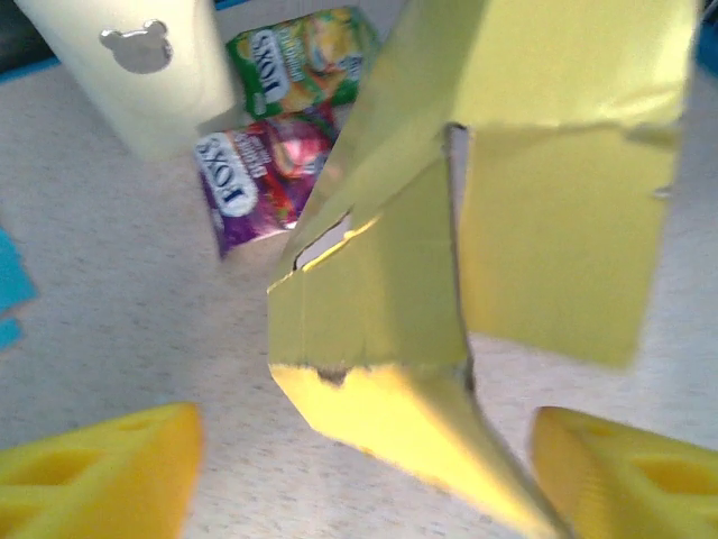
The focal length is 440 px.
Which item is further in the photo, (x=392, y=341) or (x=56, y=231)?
(x=56, y=231)

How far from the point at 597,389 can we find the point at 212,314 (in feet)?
1.01

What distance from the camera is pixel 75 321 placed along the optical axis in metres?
0.35

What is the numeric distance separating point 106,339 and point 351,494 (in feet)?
0.74

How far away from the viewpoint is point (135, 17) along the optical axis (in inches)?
12.02

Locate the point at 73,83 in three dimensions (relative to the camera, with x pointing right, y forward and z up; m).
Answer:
(-0.317, 0.480, 0.205)

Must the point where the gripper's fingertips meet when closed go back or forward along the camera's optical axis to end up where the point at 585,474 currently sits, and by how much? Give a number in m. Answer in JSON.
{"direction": "back", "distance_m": 0.023}

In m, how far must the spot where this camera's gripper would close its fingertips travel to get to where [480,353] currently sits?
0.27

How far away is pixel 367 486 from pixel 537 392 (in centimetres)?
14.5

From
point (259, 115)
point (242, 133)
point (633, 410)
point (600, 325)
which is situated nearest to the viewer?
point (600, 325)

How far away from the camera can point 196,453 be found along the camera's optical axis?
9.2 cm

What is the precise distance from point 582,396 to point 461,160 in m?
0.33

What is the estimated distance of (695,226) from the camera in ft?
1.29

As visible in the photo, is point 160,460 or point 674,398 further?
point 674,398

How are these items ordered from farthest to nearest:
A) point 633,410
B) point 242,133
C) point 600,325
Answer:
1. point 242,133
2. point 633,410
3. point 600,325

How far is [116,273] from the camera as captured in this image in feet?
1.23

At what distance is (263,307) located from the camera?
0.36 meters

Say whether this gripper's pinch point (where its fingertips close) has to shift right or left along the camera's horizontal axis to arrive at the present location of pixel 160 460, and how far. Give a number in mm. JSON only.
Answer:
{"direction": "left", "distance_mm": 36}

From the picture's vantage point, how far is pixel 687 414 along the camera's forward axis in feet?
1.05

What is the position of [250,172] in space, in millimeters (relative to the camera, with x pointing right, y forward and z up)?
(-91, 365, 81)

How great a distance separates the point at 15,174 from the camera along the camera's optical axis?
1.387ft

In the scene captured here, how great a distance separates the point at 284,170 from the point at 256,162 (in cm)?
2.5

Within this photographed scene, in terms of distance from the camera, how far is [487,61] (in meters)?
0.06

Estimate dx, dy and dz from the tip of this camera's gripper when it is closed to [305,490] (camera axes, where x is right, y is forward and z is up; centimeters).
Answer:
(-3.8, 20.7, -11.9)

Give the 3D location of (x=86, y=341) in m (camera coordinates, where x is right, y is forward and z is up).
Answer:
(-0.218, 0.347, -0.059)

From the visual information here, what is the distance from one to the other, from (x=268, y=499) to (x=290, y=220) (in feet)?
0.72

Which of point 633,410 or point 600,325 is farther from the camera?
point 633,410
